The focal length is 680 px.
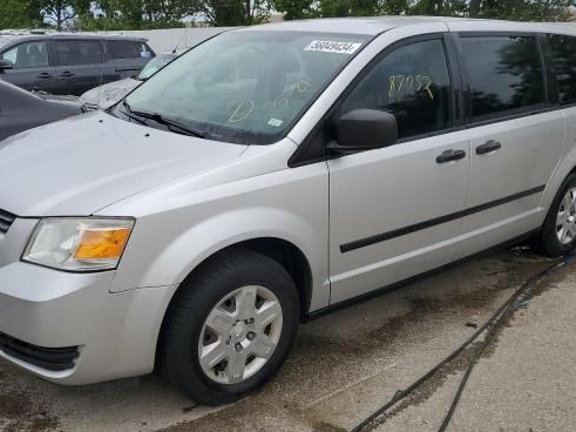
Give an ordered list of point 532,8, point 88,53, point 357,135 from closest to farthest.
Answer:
point 357,135 → point 88,53 → point 532,8

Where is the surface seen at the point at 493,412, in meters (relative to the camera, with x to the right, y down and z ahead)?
(0.94, 0.90, 3.14)

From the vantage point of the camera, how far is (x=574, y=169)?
16.5 feet

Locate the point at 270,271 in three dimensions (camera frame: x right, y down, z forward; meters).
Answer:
(-0.08, 0.25, 3.07)

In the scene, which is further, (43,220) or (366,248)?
(366,248)

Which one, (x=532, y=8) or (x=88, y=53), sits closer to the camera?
(x=88, y=53)

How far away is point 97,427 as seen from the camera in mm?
2966

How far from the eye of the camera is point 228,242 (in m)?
2.89

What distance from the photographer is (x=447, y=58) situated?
392cm

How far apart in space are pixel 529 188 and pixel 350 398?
2.13 m

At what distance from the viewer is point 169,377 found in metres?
2.91

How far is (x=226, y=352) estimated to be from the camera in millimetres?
3025

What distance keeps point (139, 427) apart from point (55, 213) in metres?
1.01

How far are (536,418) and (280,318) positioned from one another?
1243 millimetres

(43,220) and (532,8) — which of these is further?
(532,8)

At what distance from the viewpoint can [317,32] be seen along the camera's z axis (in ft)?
12.5

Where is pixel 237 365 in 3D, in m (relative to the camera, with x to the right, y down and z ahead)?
(-0.23, 0.68, 3.09)

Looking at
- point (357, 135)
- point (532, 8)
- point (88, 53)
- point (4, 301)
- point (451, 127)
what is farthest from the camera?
point (532, 8)

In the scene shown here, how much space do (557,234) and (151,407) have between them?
3354 millimetres

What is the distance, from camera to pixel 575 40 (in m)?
5.06

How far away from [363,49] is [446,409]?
1.82 metres

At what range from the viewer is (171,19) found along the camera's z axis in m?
46.0

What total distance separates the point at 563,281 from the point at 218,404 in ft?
9.45
